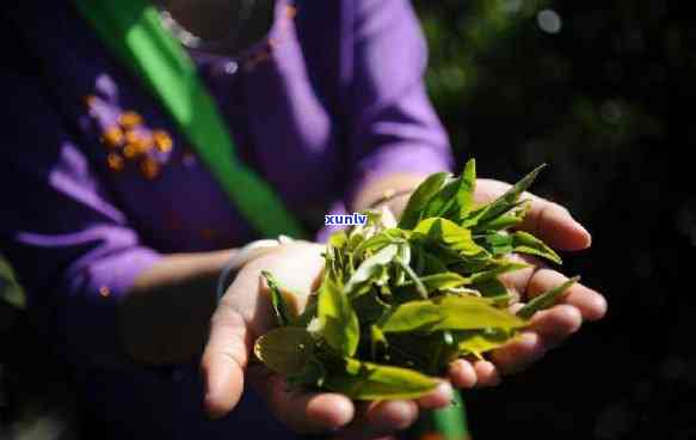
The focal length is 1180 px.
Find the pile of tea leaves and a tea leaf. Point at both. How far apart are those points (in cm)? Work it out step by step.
Pile of tea leaves: pixel (410, 294), depth ≈ 66.1 cm
Tea leaf: pixel (448, 316), depth ≈ 63.3 cm
Offset across the image ≈ 2.1 cm
Depth offset = 66.1 − 63.3 = 2.8 cm
Distance = √(offset across the image² + depth offset²) = √(2.1² + 2.8²) = 3.5 cm
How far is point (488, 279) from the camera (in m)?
0.675
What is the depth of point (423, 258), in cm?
67.3
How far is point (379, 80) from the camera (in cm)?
83.9
